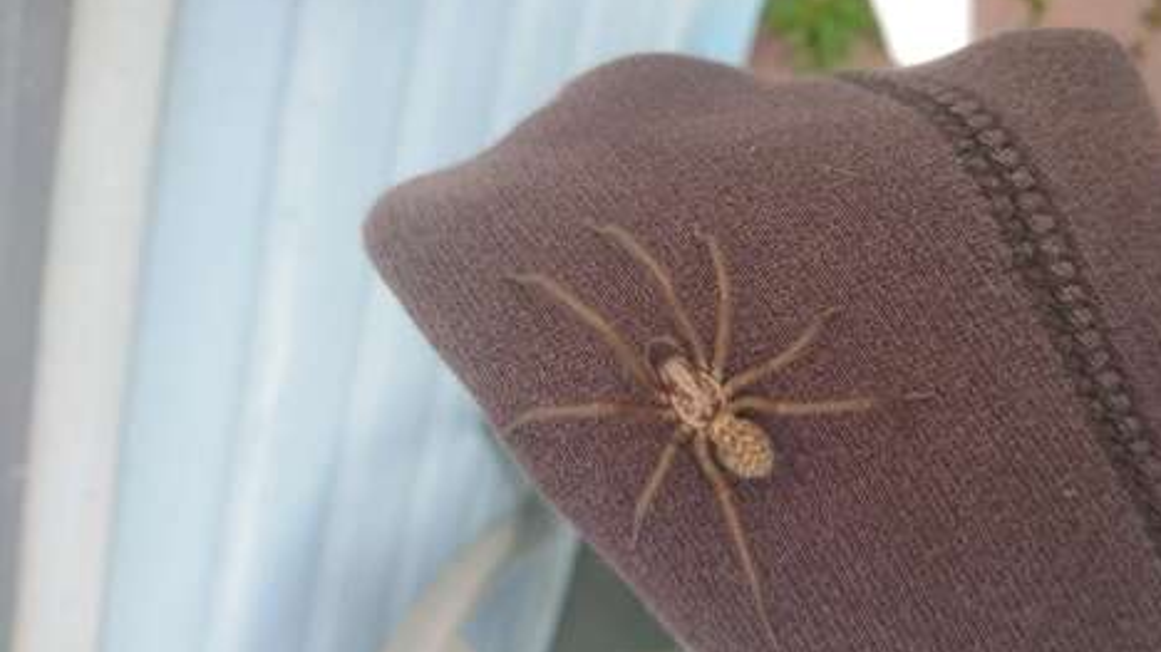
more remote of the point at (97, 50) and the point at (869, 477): The point at (97, 50).
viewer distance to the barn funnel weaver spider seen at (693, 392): 0.17 m.
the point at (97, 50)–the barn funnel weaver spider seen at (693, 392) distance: 0.10 m.
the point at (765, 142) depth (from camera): 0.17 m.
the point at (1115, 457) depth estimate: 0.16 m.
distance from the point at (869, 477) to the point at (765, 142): 0.04 m.
